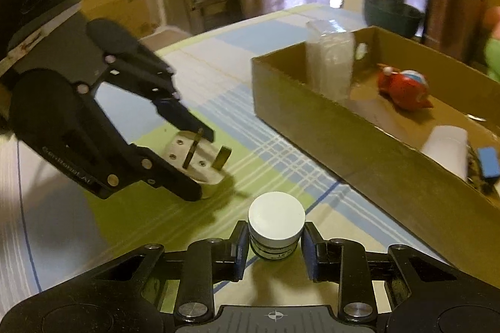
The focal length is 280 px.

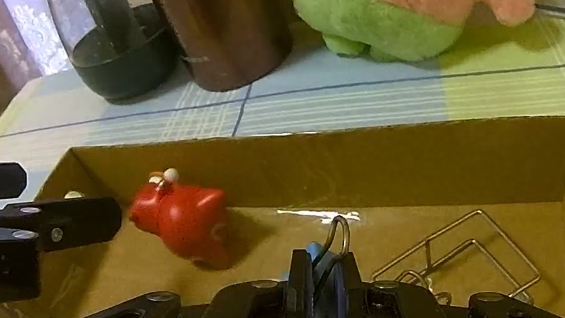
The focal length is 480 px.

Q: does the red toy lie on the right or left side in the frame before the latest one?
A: right
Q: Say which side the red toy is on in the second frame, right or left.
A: left
